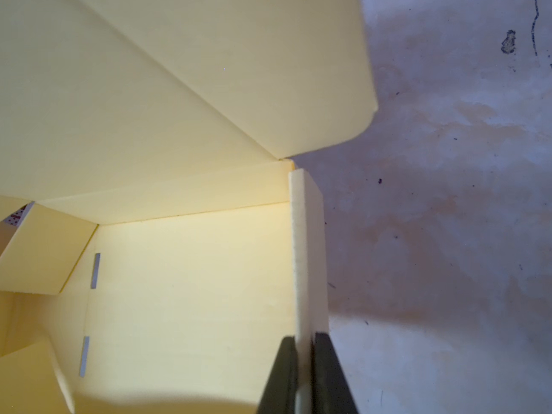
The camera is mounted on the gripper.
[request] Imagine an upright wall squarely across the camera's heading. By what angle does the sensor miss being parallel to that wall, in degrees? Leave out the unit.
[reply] 52
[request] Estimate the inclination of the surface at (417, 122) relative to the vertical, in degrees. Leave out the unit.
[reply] 90
